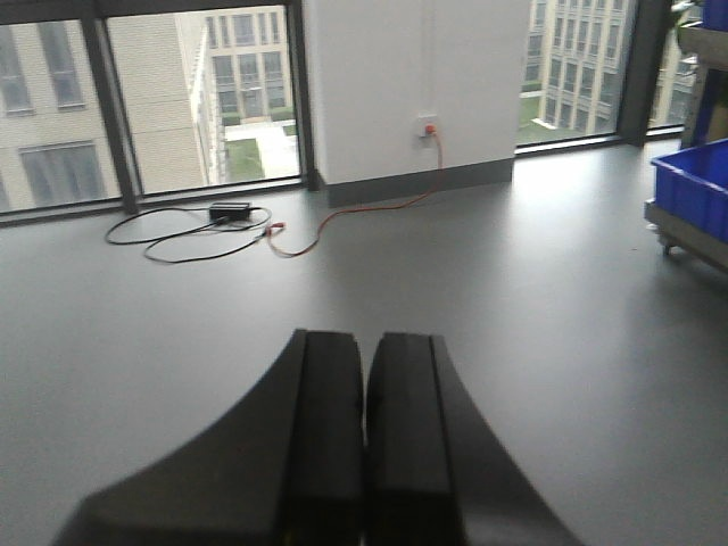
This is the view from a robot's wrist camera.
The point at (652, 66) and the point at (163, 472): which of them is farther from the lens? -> The point at (652, 66).
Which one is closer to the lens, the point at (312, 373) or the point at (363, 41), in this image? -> The point at (312, 373) is closest.
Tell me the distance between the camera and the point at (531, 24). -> I'd estimate 2.73 metres.
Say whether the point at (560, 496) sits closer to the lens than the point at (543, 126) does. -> Yes
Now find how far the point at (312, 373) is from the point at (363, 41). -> ~2.36 metres
